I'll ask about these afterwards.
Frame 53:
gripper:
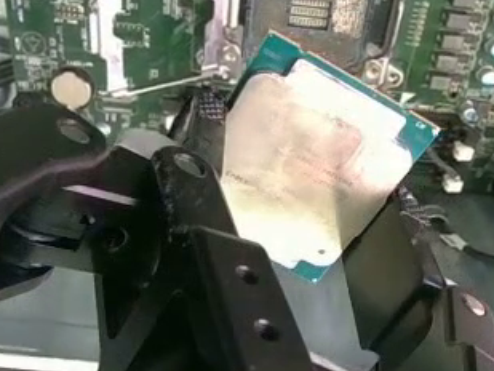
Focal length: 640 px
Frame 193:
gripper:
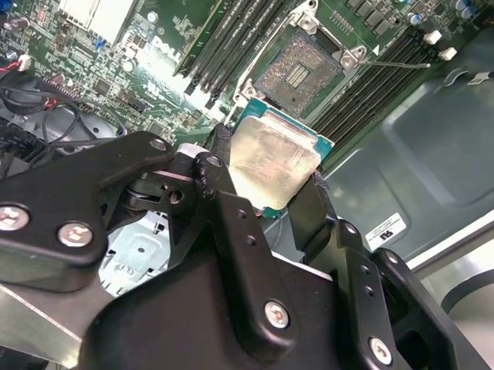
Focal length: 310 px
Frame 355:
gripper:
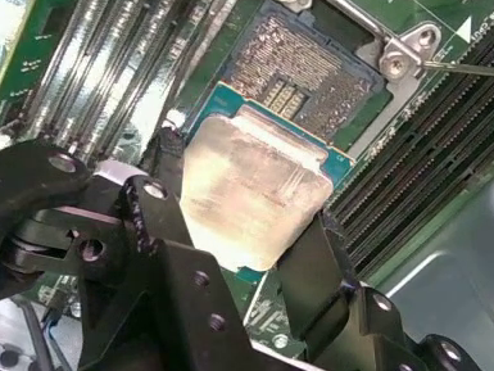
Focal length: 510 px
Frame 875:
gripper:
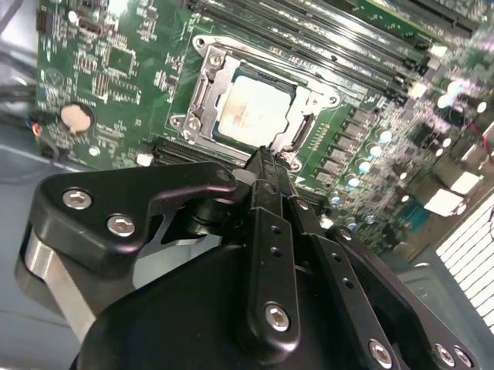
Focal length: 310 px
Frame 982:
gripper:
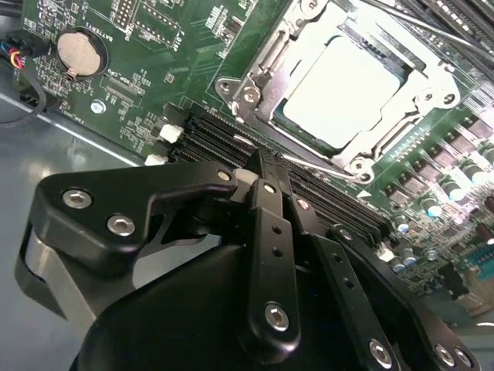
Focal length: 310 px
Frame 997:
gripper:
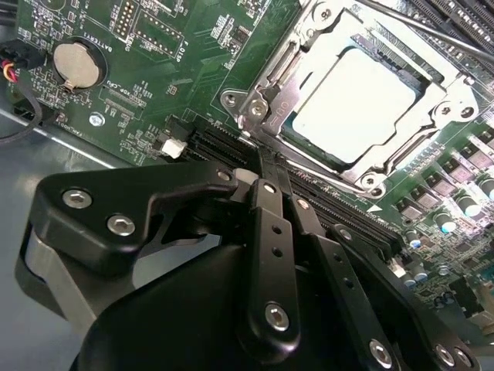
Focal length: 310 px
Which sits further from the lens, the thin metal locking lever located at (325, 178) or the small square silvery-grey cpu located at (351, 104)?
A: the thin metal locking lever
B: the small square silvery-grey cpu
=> A
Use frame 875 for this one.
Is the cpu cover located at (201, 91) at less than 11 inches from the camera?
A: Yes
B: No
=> A
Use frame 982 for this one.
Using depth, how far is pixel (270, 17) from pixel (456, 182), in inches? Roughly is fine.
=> 5 inches.
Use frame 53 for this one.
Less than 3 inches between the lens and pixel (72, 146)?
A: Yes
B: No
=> B
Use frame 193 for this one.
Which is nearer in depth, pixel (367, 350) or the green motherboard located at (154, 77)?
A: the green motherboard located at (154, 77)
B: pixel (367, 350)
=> B
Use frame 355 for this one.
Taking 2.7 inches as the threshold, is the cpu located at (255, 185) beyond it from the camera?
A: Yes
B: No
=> A
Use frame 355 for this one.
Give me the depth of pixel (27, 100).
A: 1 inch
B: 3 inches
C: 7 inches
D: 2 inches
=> C
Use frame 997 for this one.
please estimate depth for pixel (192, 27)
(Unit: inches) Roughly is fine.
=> 5 inches.
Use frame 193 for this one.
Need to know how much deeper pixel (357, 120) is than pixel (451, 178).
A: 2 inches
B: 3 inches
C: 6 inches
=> B
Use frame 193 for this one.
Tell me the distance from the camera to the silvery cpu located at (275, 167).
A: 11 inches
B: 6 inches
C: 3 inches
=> B
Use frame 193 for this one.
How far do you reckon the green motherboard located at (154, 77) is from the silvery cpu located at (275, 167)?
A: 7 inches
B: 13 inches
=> A
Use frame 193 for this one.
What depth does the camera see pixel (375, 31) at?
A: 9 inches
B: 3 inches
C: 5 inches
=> A
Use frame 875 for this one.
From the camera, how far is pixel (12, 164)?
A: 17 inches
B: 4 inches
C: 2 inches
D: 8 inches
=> D
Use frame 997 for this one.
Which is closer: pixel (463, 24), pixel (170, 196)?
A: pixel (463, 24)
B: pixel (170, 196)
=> B
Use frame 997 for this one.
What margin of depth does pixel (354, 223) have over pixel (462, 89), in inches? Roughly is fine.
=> 2 inches.
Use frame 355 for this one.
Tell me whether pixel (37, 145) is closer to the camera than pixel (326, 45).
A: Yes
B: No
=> A
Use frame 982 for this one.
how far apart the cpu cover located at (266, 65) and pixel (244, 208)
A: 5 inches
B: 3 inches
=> B
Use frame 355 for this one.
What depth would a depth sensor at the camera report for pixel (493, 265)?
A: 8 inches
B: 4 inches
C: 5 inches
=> A
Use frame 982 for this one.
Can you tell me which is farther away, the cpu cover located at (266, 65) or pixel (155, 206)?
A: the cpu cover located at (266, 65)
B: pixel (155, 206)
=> A
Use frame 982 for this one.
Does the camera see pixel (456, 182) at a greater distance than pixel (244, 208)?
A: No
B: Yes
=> B
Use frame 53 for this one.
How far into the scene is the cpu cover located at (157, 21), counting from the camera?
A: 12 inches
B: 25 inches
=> A
